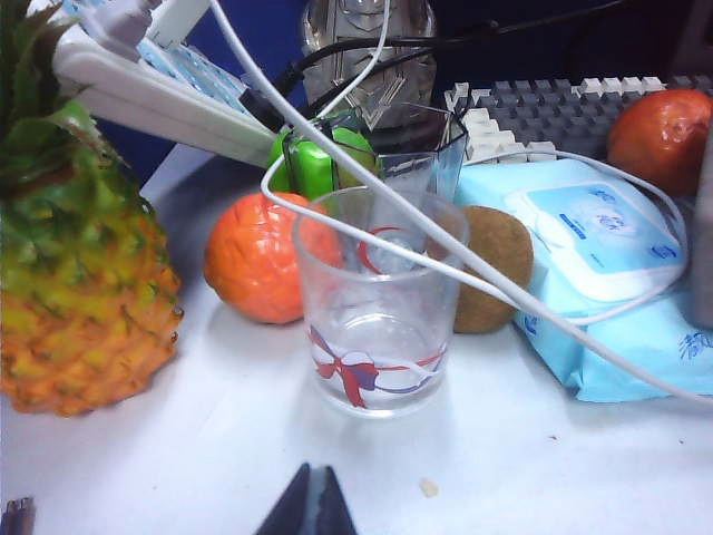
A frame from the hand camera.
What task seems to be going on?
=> Reaching for an object on a cluttered table
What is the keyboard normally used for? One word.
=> Typing
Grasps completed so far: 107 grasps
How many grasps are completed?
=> 107 grasps
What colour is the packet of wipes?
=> Light blue
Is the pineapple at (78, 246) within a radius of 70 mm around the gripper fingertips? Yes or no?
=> no
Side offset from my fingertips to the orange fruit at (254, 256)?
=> 50 mm left
